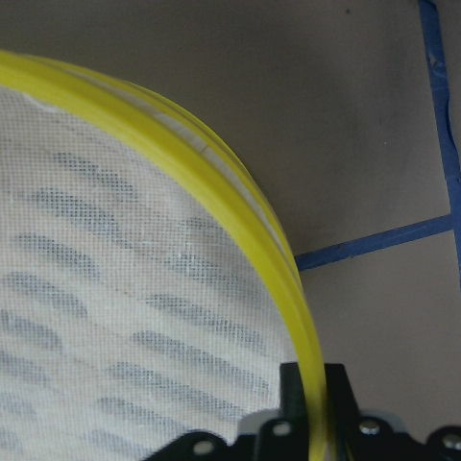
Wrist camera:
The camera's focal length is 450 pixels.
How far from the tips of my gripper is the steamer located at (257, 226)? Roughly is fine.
3 in
